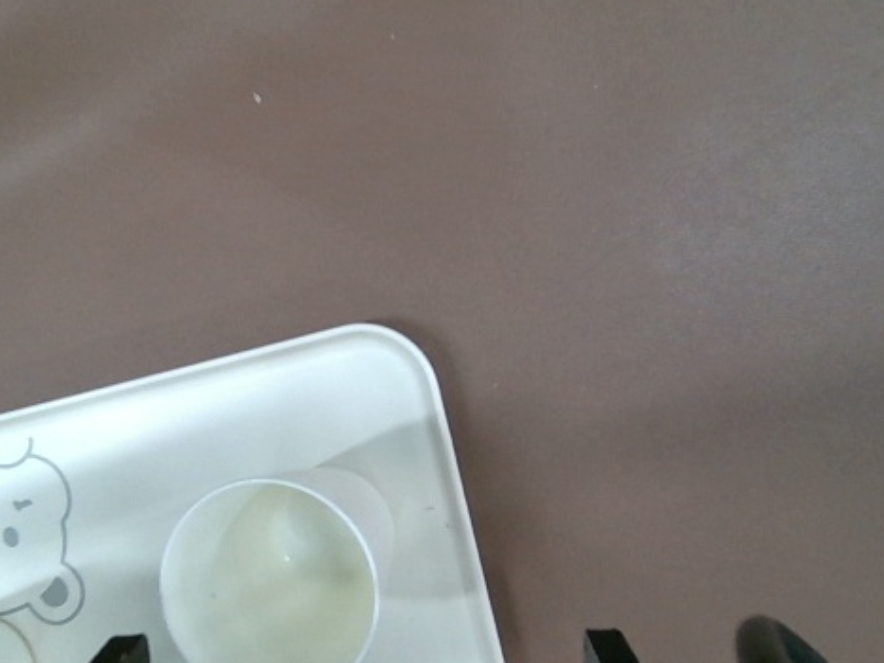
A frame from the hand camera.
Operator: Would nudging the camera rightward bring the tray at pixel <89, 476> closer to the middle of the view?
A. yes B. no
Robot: B
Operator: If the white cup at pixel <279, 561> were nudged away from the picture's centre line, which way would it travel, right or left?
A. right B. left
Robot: B
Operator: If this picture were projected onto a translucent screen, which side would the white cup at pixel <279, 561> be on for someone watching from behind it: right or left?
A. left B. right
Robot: B
